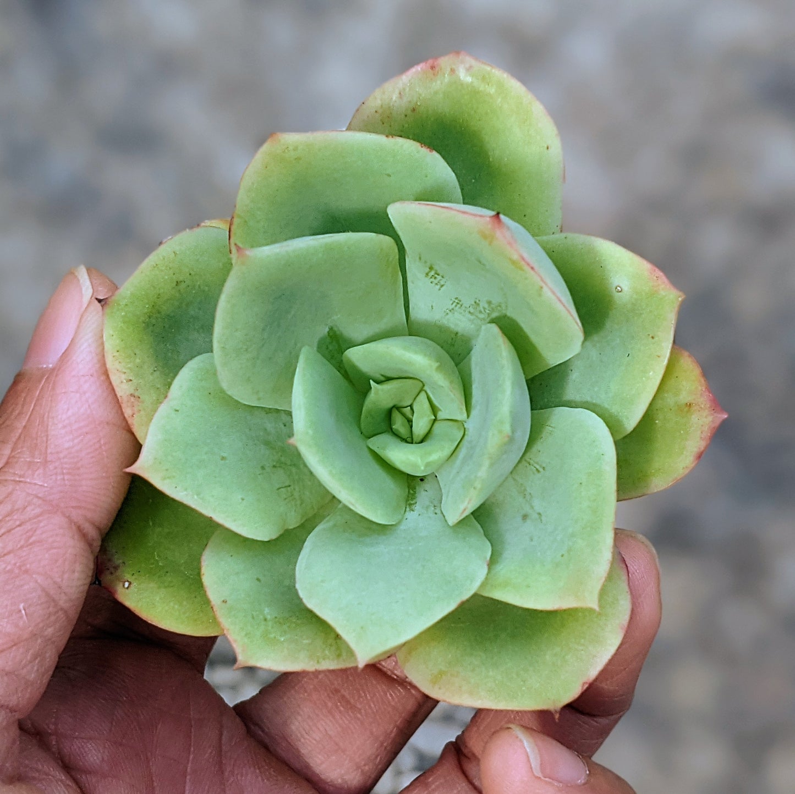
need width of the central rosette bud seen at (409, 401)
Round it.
2 centimetres.
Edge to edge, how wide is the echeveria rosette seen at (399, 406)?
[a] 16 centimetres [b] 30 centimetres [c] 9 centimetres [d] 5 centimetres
[c]
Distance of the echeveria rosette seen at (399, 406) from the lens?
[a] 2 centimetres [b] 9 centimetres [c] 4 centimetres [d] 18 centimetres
[d]
